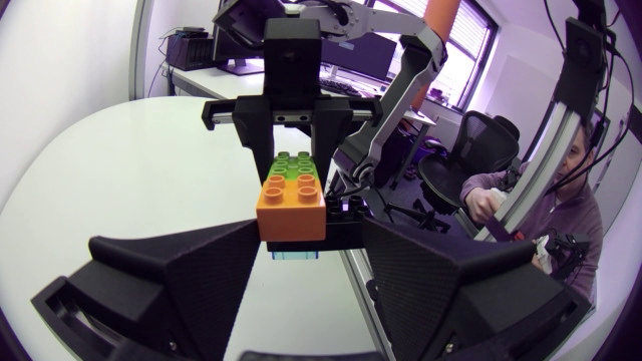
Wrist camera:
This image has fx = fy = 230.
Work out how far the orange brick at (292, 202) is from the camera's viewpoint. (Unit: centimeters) 11.3 cm, roughly.
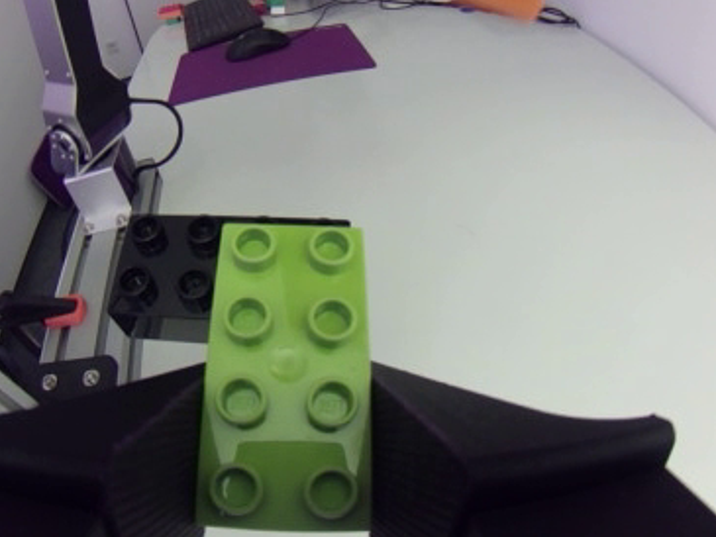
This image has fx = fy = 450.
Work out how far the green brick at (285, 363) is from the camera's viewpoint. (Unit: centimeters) 8.7 cm, roughly.
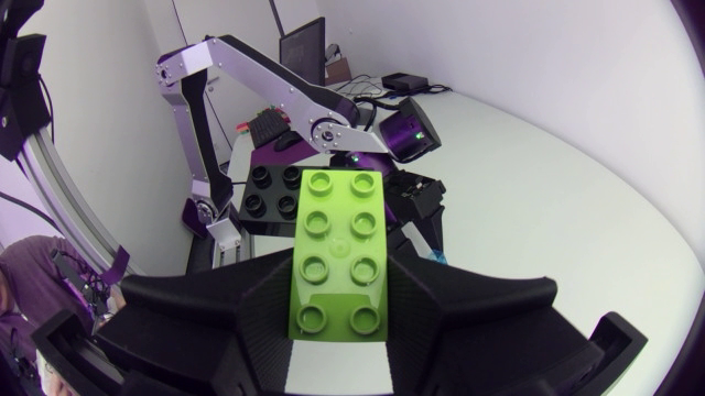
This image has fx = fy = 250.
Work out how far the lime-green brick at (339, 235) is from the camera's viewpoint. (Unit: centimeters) 9.3 cm, roughly.
